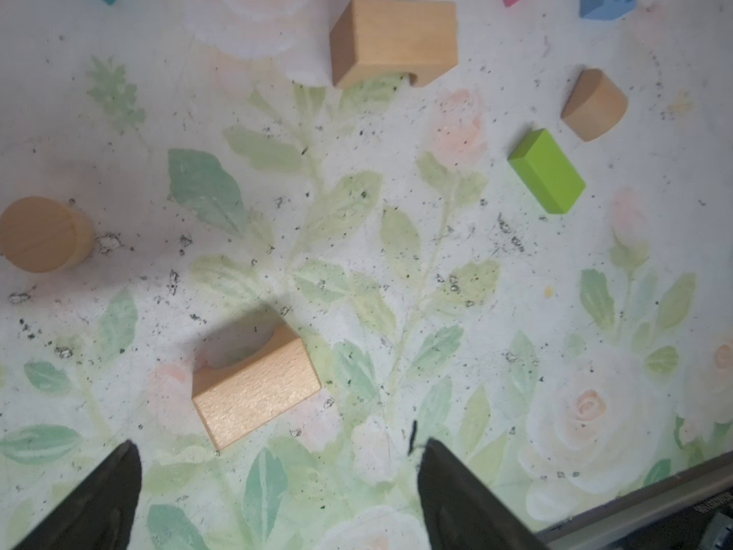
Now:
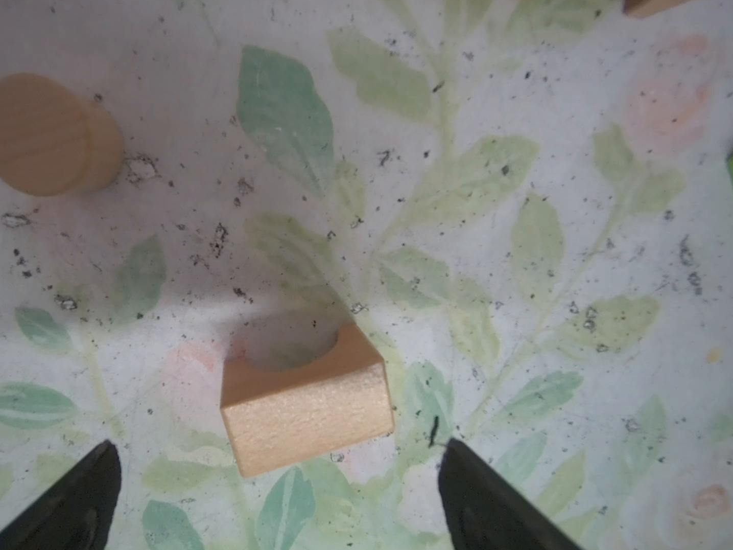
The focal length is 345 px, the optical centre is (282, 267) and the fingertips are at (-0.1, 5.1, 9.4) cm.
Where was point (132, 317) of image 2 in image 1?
[116, 353]
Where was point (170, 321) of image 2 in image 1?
[146, 350]
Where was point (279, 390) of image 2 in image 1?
[228, 377]
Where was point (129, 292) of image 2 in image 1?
[112, 333]
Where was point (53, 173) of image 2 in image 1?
[53, 255]
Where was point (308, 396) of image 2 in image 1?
[251, 378]
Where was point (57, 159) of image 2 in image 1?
[55, 246]
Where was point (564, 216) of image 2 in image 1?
[413, 217]
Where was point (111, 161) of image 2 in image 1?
[87, 242]
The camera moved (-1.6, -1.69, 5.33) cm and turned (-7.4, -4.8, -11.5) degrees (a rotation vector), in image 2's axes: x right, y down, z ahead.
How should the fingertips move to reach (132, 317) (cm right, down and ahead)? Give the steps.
In image 1: (116, 353)
Lens distortion: small, but non-square pixels can throw off triangulation
Estimated depth ≈ 13.6 cm
Right of the camera ≈ -5.9 cm
Down from the camera ≈ 1.8 cm
Offset = (right, down, depth) − fingertips = (-5.9, 1.8, 13.6) − (-0.1, 5.1, 9.4) = (-5.8, -3.3, 4.2) cm
Between the fingers? no
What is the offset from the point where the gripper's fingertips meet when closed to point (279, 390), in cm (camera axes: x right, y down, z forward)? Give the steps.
In image 1: (228, 377)
Lens distortion: small
Without the rotation = (228, 377) rotated by (7.4, 4.8, 11.5) degrees = (243, 319)
Disparity in y = 319 − 390 = -71 px
Pixels from centre = 319 − 267 = 52 px
Depth = (focal length × move down − pixels from centre × move ahead) / disparity = (345 × (-1.69) − 52 × 5.33) / (-71) = (-583.05 − 277.16) / (-71) = -860.21 / (-71) = 12.1 cm
Right of the camera ≈ -0.1 cm
Down from the camera ≈ 4.0 cm
Offset = (right, down, depth) − fingertips = (-0.1, 4.0, 12.1) − (-0.1, 5.1, 9.4) = (0.0, -1.1, 2.7) cm
Between the fingers? no
